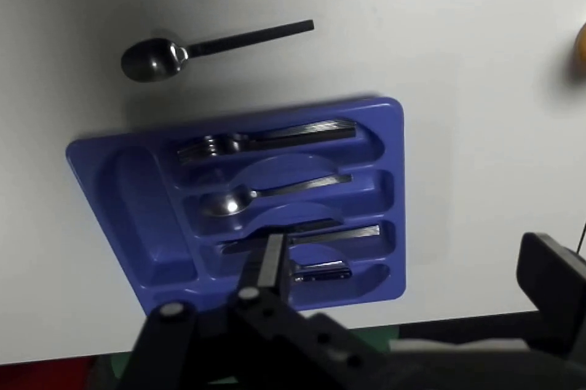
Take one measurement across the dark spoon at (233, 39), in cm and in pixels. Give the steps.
Actual size ≈ 19.1 cm
Opposite edges: (122, 68), (312, 20)
Size in pixels = √((312 - 122)² + (68 - 20)²) = 196 px
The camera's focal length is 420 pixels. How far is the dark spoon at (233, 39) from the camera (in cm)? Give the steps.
Depth = focal length · actual size / size in pixels = 420 · 19.1 / 196 = 40.9 cm
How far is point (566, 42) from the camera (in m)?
0.44
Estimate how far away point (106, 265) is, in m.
0.56
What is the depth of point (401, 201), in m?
0.48
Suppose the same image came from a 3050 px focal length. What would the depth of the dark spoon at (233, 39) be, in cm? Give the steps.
Depth = focal length · actual size / size in pixels = 3050 · 19.1 / 196 = 297.2 cm
